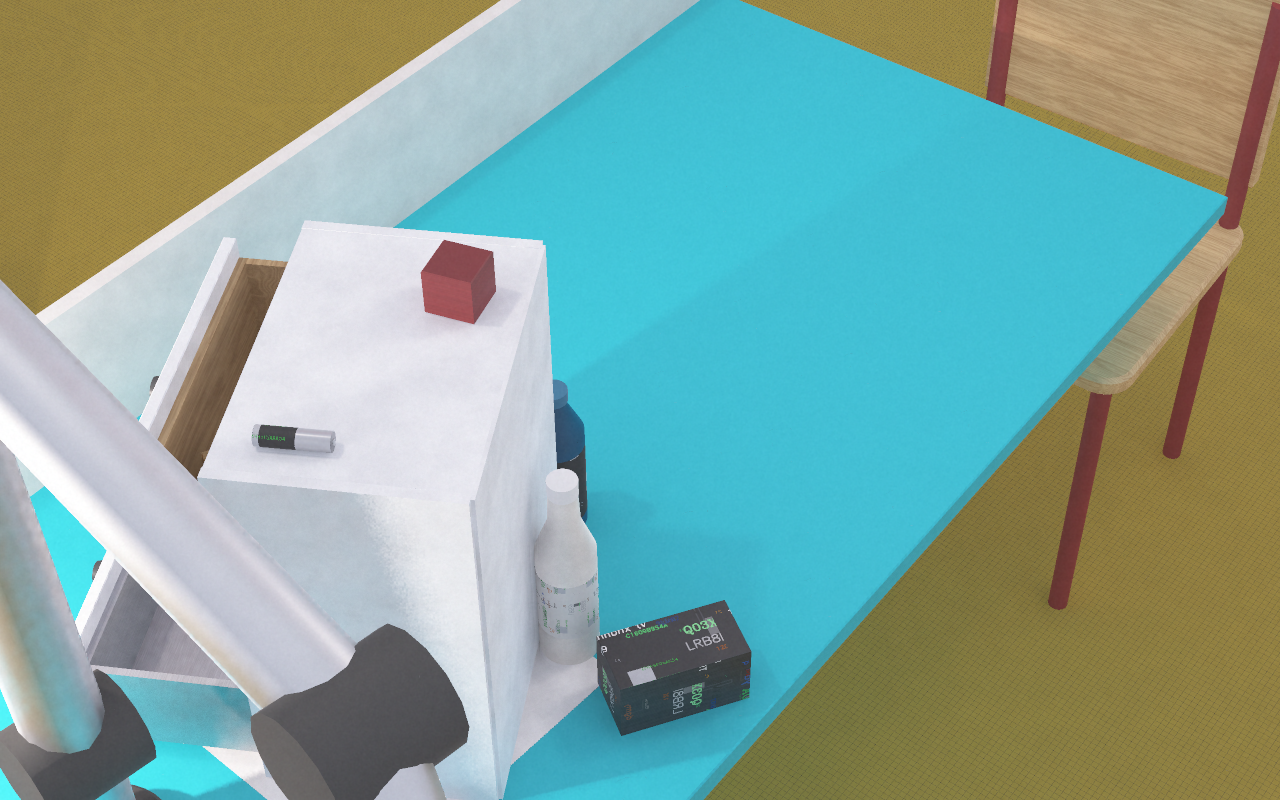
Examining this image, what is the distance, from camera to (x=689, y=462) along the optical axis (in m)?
2.18

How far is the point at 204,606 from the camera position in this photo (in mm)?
1262

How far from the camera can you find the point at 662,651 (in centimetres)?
189.8

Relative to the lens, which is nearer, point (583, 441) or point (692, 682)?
point (692, 682)

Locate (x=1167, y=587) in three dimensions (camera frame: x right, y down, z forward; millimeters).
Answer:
(776, 276, 2956)

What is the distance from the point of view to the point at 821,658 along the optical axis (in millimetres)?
1999

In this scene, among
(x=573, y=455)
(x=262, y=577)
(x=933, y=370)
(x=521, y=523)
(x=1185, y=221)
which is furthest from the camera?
(x=1185, y=221)

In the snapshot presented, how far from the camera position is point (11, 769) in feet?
5.52

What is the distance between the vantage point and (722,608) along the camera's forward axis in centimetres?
193.5

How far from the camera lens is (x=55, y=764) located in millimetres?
1651

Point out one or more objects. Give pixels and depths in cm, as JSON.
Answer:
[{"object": "bottle", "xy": [566, 576], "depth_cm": 188.7}, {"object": "battery", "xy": [293, 438], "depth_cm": 161.4}]

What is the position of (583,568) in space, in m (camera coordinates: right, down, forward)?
(-0.053, 0.158, 1.888)

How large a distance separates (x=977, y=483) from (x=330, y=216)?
814mm

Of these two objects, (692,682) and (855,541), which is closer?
(692,682)

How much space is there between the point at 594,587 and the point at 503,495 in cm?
24.1

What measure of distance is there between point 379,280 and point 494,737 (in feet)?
1.38

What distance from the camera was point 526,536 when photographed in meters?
1.86

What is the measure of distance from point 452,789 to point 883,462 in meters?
0.62
